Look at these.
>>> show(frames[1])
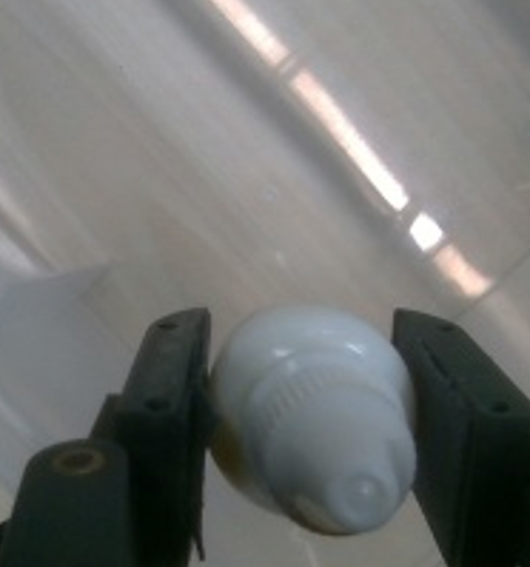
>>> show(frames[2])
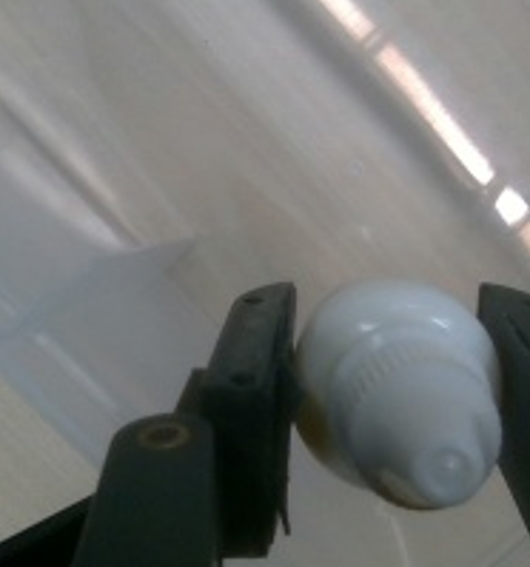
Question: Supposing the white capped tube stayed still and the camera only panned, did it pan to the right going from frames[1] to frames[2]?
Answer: no

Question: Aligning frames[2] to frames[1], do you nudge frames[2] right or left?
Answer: left

